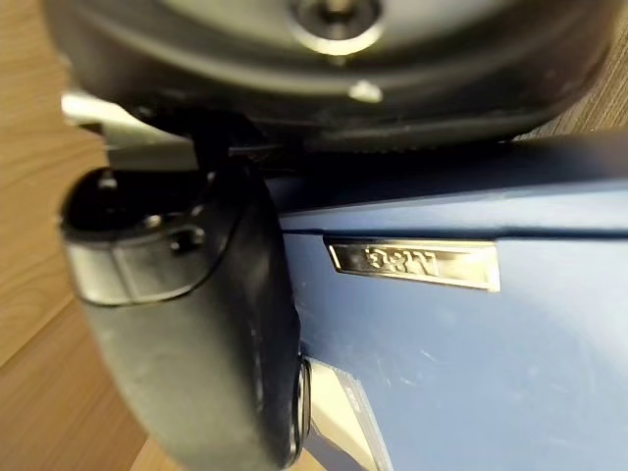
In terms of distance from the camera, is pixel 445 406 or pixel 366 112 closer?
pixel 366 112

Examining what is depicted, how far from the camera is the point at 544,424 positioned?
0.07 m

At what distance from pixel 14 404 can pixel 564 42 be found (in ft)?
1.67

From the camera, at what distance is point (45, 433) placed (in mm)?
355

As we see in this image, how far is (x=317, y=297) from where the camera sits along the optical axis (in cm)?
8.7

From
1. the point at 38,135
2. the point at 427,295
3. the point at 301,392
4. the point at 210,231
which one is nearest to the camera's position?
the point at 210,231

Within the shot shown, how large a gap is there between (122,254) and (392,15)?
5.1 centimetres

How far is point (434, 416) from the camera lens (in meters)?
0.09

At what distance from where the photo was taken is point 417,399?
92mm

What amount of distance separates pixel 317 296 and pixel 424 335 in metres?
0.03

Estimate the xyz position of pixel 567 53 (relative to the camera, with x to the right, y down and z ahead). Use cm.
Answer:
(3.9, -3.0, 4.6)

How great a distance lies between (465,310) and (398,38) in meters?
0.06

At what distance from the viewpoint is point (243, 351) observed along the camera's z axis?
0.190ft

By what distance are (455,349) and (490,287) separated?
2.3 cm

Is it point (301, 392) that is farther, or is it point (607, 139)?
point (301, 392)

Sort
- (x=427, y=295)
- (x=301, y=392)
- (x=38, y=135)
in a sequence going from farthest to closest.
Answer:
(x=38, y=135), (x=301, y=392), (x=427, y=295)

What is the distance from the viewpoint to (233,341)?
5.5 centimetres

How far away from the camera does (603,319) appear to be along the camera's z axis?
5.3cm

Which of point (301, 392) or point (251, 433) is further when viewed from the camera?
point (301, 392)

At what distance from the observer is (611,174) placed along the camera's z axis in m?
0.04

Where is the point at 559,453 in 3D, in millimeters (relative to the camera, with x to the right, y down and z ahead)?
(62, 55, 75)

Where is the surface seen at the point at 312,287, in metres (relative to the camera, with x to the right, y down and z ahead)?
(-0.002, 0.013, 0.086)

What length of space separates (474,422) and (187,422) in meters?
0.08
